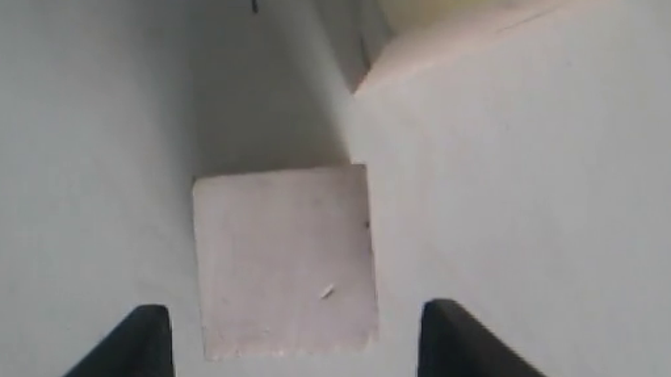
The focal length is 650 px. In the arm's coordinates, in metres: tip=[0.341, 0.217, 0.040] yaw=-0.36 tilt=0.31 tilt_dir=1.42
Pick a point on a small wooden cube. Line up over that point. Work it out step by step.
Small wooden cube: pixel (286, 262)
Going straight down, the gripper lands at: (299, 319)
Error right in the image ≈ -0.002 m
Error up in the image ≈ 0.012 m
Image right, in the arm's axes = (cos(yaw), sin(yaw)) = (cos(-0.36), sin(-0.36)) = (0.936, -0.352)
Image up, in the arm's axes = (-sin(yaw), cos(yaw)) = (0.352, 0.936)
Move = error right × image right + error up × image up = -0.002 × (0.936, -0.352) + 0.012 × (0.352, 0.936) = (0.002, 0.012) m
Target = tip + move = (0.341, 0.217) + (0.002, 0.012) = (0.343, 0.229) m
Distance to move = √(0.002² + 0.012²) = 0.012 m
Lined up before the move (within 0.02 m)? 0.012 < 0.02, so yes
